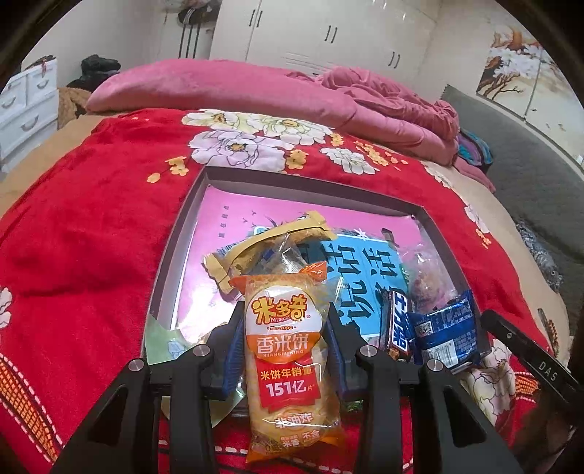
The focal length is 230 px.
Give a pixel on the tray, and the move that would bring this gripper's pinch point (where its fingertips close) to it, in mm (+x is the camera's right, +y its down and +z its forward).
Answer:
(183, 233), offset (-88, -48, 46)

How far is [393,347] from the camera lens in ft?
0.485

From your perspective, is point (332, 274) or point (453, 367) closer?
point (453, 367)

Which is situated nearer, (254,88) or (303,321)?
(303,321)

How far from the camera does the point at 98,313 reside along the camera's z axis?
12.5cm

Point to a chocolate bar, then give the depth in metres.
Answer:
[396,328], 0.158 metres

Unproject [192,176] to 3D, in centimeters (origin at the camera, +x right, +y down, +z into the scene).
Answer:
(-11.6, -9.0, 24.8)

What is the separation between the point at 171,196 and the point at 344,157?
10.73 inches

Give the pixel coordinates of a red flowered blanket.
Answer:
[91, 237]

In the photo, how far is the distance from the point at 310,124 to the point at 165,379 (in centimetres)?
49.7

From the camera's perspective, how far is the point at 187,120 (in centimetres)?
35.5

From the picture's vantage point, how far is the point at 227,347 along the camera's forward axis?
81mm

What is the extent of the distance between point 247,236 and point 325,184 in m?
0.117

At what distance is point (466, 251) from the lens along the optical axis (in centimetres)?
28.4

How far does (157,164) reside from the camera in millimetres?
248

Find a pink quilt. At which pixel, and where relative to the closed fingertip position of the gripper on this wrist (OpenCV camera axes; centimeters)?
(237,88), offset (-12.0, -42.5, 30.0)

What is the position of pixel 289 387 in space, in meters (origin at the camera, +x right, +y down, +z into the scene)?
(0.001, 0.059, 0.084)

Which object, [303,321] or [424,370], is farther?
[303,321]

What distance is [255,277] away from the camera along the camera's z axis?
0.365ft

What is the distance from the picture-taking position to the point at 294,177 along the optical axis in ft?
0.821

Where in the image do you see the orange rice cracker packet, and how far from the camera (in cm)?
[288,350], 9.4 cm

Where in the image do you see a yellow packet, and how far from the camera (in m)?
(263, 244), 0.169 m

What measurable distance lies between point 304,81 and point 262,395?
73.5cm
